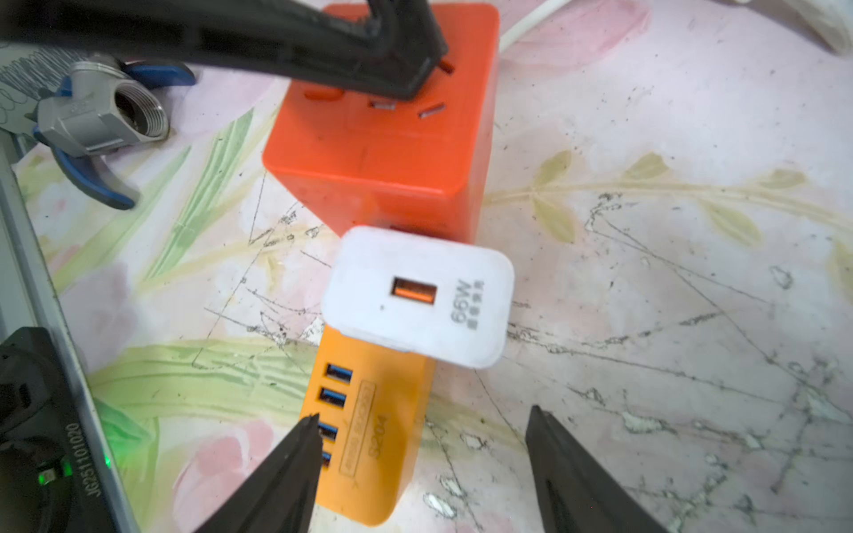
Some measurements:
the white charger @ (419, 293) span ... 51 mm
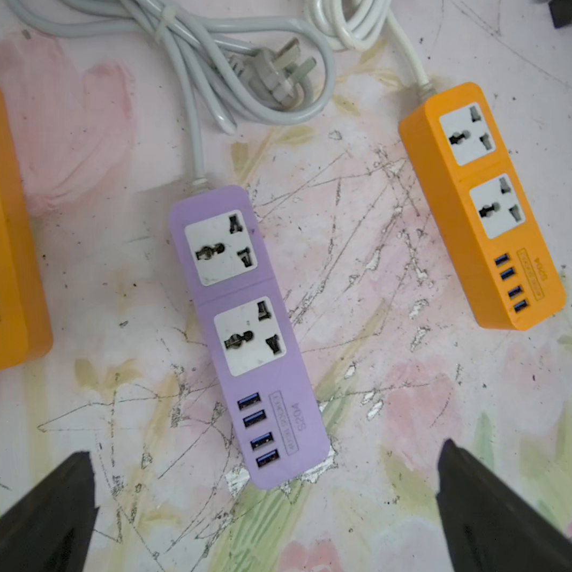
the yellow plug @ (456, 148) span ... 157 mm
